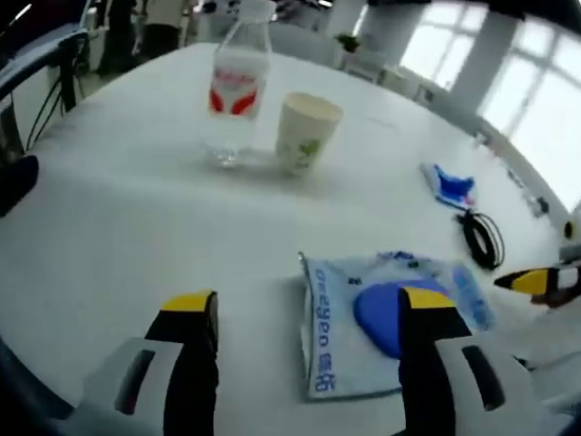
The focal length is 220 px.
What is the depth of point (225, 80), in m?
0.170
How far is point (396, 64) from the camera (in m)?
3.620
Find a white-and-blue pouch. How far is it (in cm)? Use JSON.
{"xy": [385, 323], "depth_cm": 14.9}
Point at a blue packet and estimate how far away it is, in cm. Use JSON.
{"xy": [448, 186], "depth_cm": 36.0}
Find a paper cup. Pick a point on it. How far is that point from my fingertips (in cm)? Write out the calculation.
Where the fingertips would meet: at (297, 284), depth ≈ 12.4 cm
Paper cup: at (306, 133), depth ≈ 21.8 cm
Forward = object depth - fingertip depth = 21.8 - 12.4 = 9.4 cm
Right of the fingertips ≈ 0.7 cm
Down from the fingertips ≈ -11.4 cm
Distance = √(forward² + right² + down²) = √(9.4² + 0.7² + (-11.4)²) = 14.8 cm
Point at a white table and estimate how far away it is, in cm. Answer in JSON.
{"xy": [132, 233], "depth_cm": 14.7}
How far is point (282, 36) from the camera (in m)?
1.108
